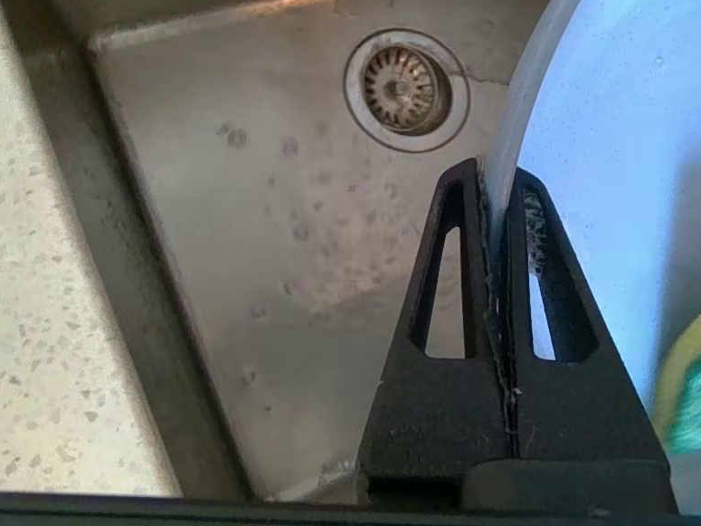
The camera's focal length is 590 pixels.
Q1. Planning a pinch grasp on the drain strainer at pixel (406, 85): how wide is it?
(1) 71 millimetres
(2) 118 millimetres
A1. 2

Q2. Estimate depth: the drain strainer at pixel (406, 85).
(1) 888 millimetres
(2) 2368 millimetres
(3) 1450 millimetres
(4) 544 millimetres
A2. 4

